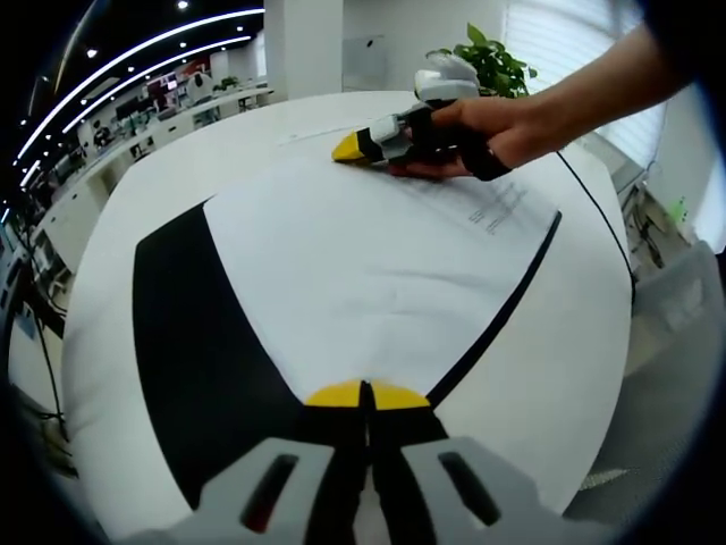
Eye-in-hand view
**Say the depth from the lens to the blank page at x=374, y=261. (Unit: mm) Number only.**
177

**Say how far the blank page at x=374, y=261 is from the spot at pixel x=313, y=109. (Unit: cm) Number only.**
66

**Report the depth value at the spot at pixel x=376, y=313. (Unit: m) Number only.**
0.15

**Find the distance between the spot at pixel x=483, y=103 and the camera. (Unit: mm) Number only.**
148

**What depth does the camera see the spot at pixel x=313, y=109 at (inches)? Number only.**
23

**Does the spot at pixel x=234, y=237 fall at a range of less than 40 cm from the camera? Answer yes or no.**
yes

